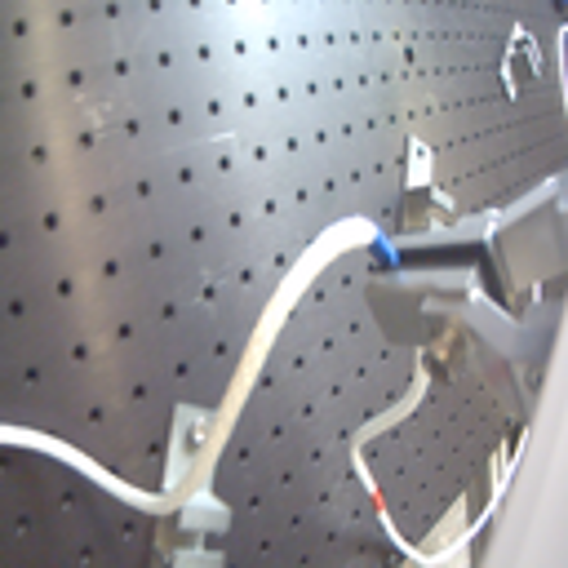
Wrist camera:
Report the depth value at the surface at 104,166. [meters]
0.216 m.
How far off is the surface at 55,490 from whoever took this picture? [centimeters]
19.9 cm.
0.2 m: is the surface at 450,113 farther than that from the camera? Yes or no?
Yes.
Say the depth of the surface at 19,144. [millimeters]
190 mm.
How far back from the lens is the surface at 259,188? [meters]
0.270 m.
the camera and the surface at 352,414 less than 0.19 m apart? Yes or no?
No.
